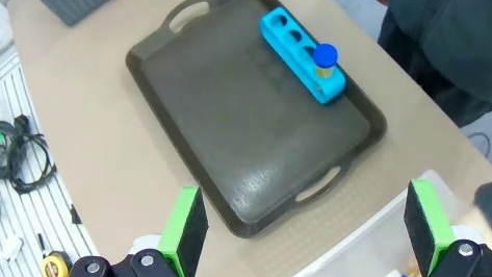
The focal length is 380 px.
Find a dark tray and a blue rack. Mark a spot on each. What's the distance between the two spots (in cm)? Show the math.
Dark tray: at (254, 137), depth ≈ 58.4 cm
Blue rack: at (291, 42), depth ≈ 61.2 cm
Difference in the image plane ≈ 16.3 cm
Depth difference = 61.2 - 58.4 = 2.8 cm
Straight-line distance = √(difference in the image plane² + depth difference²) = √(16.3² + 2.8²) = 16.5 cm
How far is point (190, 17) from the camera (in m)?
0.68
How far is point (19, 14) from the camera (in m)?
0.72
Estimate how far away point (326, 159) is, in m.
0.57
